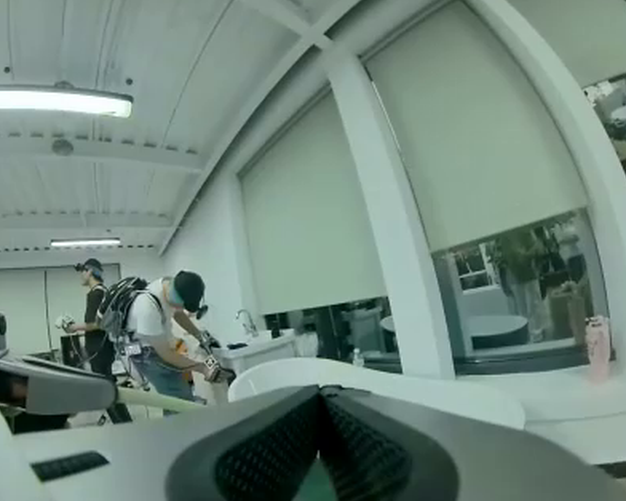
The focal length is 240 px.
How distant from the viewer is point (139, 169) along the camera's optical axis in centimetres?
266.4

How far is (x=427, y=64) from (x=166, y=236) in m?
4.856

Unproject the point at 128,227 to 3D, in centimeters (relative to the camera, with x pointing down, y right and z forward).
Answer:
(-44.2, -319.4, 361.8)

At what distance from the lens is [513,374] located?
0.894 metres

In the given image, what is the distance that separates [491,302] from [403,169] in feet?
2.875

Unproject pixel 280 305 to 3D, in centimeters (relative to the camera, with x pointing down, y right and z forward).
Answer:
(49.1, -29.4, 210.8)

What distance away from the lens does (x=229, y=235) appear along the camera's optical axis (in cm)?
250.0

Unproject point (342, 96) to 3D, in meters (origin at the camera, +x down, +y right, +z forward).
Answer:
(-0.985, 0.184, 1.404)

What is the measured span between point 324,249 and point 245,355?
89.6cm

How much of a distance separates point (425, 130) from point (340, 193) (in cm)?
66.4

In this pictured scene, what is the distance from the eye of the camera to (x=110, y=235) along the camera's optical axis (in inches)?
149.96

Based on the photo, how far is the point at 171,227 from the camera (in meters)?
4.059

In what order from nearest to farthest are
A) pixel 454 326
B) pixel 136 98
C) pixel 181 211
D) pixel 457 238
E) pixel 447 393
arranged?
pixel 447 393, pixel 457 238, pixel 454 326, pixel 136 98, pixel 181 211

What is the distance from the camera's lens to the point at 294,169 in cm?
197.4

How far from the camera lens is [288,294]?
202.3 cm

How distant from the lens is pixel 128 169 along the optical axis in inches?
102.16

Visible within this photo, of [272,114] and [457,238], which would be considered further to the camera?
[272,114]

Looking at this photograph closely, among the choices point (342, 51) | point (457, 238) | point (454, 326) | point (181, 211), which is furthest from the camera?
point (181, 211)

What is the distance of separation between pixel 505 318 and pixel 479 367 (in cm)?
30.1

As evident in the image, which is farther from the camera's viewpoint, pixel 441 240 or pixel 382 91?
pixel 382 91

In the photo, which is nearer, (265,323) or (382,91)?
(382,91)

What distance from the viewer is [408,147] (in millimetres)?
1262

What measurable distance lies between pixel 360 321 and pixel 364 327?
0.206 feet
